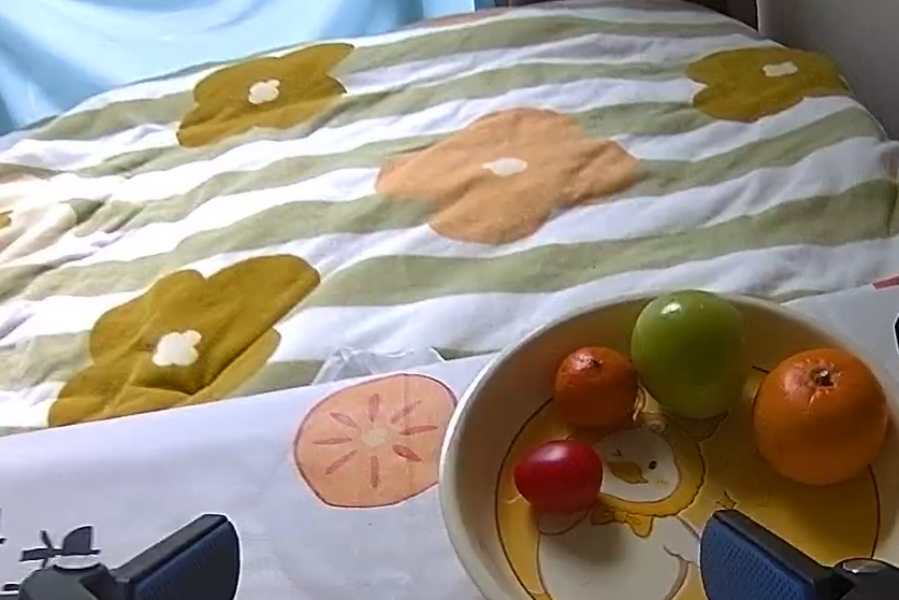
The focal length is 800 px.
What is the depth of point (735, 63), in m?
1.04
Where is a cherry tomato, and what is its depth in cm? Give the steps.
Pixel: (556, 477)
Edges: (513, 475), (602, 475)
Size in pixels = 602 - 513 = 89 px
Actual size ≈ 3.5 cm
Distance = focal length * actual size / size in pixels = 800 * 3.5 / 89 = 31.5 cm
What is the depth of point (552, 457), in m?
0.32
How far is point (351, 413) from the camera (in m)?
0.39
